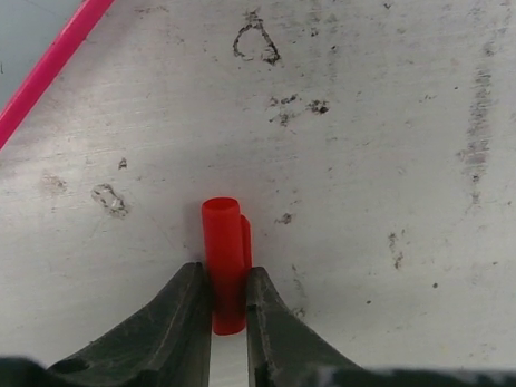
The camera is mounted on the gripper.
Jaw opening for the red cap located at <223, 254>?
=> 0.6in
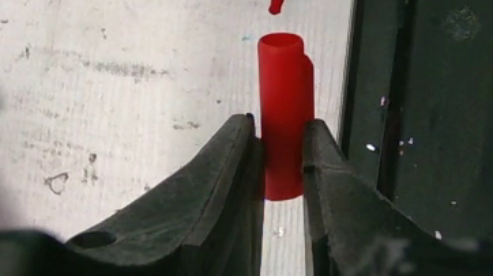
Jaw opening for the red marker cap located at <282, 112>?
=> 0.5in
